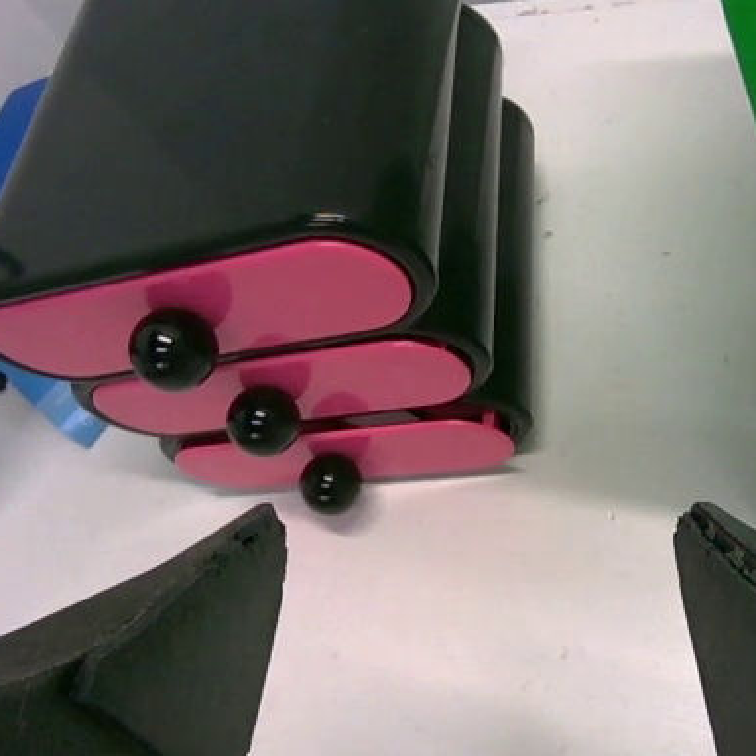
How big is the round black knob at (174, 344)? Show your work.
Actual size ≈ 2.9 cm
Edge pixels: (174, 310), (174, 390)
Apparent size = 390 - 310 = 80 px
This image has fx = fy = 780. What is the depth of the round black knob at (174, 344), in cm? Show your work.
Depth = focal length × actual size / apparent size = 780 × 2.9 / 80 = 28.3 cm
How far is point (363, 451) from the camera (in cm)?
36.7
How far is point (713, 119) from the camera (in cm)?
43.8
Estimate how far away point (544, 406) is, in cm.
39.1
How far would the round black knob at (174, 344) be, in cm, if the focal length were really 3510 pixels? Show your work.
Depth = focal length × actual size / apparent size = 3510 × 2.9 / 80 = 127.2 cm
